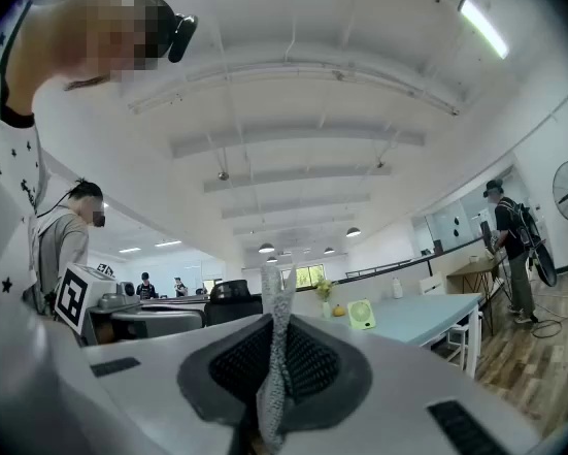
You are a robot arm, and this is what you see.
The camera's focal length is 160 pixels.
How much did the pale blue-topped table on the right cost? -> The photo can't tell us its price.
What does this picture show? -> A wide-angle view of a bright indoor workspace with a pale textured cloth held up close to the camera, tables, and several people around the room.
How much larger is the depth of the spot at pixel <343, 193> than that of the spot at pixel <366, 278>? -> Depth-wise, the spot at pixel <343, 193> exceeds the spot at pixel <366, 278> by 4.01m.
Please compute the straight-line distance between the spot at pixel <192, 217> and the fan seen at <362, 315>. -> Straight-line distance, the spot at pixel <192, 217> to the fan seen at <362, 315>: 3.79m.
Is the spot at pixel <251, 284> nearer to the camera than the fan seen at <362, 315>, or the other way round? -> From the camera's viewpoint, the closer of the fan seen at <362, 315> and the spot at pixel <251, 284> is the fan seen at <362, 315>.
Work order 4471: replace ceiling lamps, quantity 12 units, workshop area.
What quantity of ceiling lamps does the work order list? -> 12 units
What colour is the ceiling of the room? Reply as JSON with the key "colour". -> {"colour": "white"}
